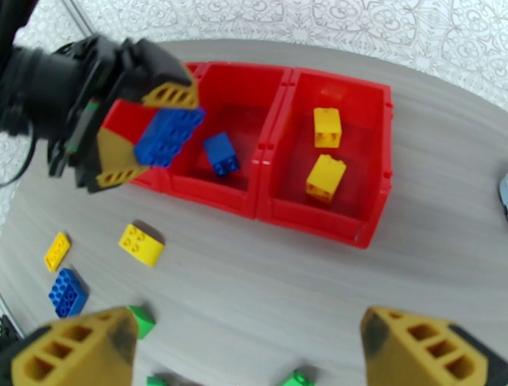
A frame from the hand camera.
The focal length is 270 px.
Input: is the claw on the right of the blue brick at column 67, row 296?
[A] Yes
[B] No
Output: A
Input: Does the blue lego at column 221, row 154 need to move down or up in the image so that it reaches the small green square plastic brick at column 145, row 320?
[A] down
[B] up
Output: A
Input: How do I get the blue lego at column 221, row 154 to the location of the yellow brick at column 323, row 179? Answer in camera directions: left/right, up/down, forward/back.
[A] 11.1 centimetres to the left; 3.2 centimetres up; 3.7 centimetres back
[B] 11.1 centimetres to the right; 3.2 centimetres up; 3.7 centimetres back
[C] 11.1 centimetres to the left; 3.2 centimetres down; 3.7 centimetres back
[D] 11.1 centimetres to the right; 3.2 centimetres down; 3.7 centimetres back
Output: D
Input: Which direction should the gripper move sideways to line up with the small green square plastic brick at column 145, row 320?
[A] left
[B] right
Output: A
